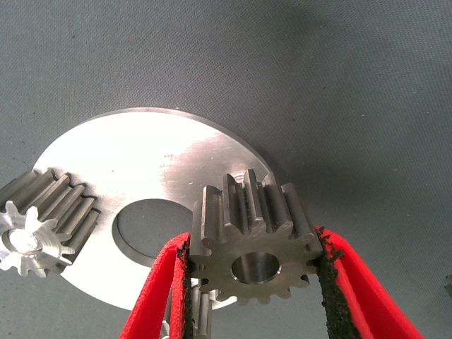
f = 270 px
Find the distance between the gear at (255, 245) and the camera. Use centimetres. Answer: 7.9
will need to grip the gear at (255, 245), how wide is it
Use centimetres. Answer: 3.9
